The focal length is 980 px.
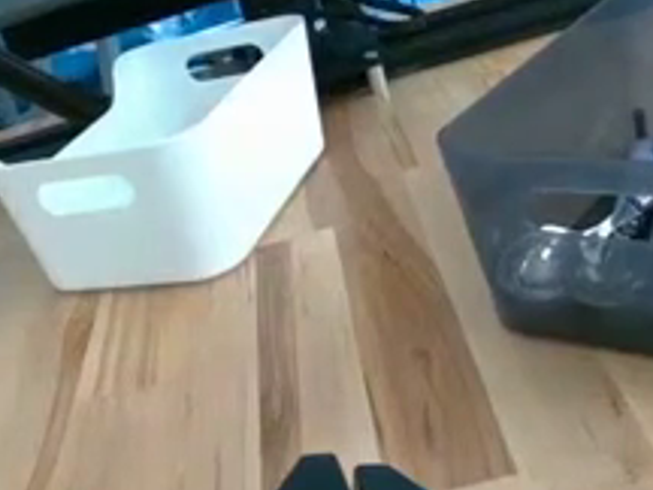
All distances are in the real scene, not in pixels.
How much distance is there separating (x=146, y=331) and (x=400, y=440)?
17.3 cm

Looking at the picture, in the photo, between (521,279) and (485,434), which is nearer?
(485,434)

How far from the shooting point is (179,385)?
1.392 feet

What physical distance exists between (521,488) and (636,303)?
0.254ft

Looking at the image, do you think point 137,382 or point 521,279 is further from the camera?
point 137,382

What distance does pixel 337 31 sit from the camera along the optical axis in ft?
2.354

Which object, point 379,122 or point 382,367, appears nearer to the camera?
point 382,367

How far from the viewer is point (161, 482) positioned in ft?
1.196

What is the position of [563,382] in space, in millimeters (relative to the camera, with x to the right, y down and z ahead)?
(86, 51, 358)

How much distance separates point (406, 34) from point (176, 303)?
1.115 ft

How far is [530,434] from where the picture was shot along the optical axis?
1.105 feet

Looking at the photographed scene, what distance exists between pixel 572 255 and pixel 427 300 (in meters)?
0.097

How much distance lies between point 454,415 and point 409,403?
0.020 metres

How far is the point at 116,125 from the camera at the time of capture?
2.047 ft

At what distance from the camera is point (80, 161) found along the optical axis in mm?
485

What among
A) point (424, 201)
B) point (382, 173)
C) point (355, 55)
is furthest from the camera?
point (355, 55)

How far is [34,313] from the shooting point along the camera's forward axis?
0.531 m

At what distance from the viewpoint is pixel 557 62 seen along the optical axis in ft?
1.456

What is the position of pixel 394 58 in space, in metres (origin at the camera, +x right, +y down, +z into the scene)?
(0.048, -0.133, 0.726)

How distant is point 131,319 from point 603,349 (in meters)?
0.237

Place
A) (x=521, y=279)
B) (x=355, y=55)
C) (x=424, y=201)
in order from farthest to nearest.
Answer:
(x=355, y=55)
(x=424, y=201)
(x=521, y=279)

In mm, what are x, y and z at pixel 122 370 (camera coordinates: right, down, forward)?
(-96, 59, 450)

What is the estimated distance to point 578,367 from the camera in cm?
36.3
